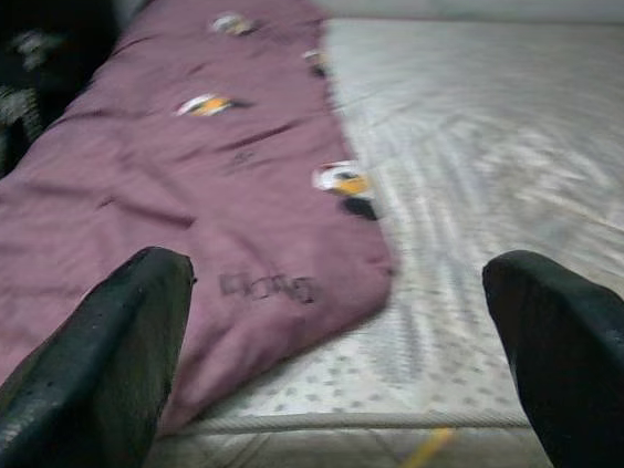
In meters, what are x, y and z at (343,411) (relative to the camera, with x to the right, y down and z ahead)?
(0.027, 0.153, 0.386)

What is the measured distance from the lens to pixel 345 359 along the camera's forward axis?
42.6cm

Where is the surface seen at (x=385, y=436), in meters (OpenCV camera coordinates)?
(0.062, 0.170, 0.374)

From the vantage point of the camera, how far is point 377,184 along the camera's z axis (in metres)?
0.668

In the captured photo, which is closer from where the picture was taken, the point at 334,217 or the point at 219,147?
the point at 334,217

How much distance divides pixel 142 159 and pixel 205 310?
35.9 cm

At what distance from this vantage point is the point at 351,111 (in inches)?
34.38

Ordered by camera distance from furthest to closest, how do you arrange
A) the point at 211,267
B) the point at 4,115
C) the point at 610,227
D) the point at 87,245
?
the point at 4,115 > the point at 610,227 > the point at 87,245 > the point at 211,267

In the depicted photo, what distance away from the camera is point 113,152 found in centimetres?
68.2

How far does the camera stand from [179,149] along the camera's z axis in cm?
67.8

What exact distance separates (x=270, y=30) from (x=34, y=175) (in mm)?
765

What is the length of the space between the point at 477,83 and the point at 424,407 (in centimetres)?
82.5

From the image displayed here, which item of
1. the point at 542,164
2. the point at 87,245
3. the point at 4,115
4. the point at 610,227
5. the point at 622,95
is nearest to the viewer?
the point at 87,245

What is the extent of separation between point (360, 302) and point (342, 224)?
0.132m

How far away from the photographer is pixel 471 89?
976mm

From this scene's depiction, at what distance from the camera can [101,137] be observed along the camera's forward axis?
0.725 meters

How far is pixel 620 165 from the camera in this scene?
0.728 meters

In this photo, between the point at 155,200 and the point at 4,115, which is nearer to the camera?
the point at 155,200

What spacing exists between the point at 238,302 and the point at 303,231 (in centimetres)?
16.4

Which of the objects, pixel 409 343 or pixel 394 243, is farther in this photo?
pixel 394 243

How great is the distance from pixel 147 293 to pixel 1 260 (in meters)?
0.526

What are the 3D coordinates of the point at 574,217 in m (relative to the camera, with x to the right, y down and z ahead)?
(0.360, -0.022, 0.616)

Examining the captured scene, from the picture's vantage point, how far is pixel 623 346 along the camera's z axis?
62mm
